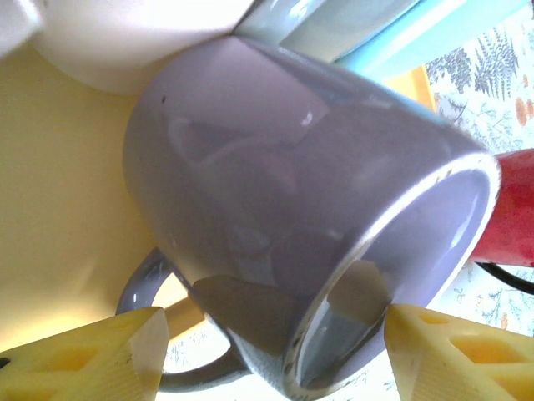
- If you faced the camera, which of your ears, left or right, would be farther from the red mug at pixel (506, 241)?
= right
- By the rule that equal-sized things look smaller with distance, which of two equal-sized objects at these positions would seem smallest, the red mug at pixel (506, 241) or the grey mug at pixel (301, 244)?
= the red mug
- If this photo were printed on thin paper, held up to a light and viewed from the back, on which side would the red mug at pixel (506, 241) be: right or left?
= left
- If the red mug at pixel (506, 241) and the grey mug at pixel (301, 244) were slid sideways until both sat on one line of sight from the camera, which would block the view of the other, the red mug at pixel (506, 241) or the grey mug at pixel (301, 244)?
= the grey mug
